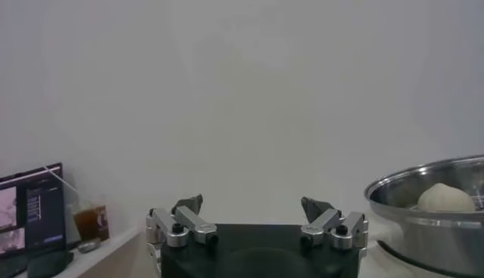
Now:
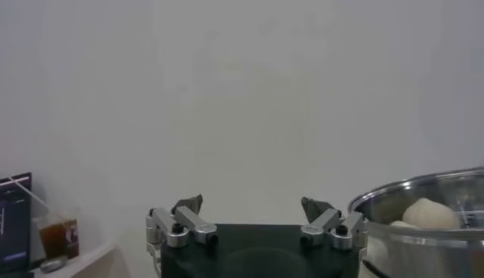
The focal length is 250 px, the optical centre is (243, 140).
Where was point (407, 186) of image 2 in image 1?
[423, 171]
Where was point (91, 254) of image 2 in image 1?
[121, 237]
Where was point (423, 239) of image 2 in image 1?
[438, 221]
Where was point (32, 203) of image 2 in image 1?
[65, 190]
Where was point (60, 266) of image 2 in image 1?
[95, 247]
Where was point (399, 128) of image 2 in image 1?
[415, 114]
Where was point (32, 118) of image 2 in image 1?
[60, 112]
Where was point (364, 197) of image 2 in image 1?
[380, 182]
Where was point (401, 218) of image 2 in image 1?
[417, 202]
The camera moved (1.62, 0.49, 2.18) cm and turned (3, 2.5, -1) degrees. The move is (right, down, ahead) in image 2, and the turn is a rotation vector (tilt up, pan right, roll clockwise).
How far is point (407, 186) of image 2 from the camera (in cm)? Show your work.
Same point in image 1: (423, 171)
Lens distortion: small
Without the rotation = (423, 171) rotated by (-3, -2.5, 1) degrees = (408, 186)
Shift in x = 408 - 407 = 1 px, too small to triangulate
Depth ≈ 45.4 cm
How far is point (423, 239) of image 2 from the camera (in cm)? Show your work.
Same point in image 1: (438, 221)
Lens distortion: small
Without the rotation = (438, 221) rotated by (-3, -2.5, 1) degrees = (423, 236)
Shift in y = 236 - 239 = -3 px, too small to triangulate
Depth ≈ 25.6 cm
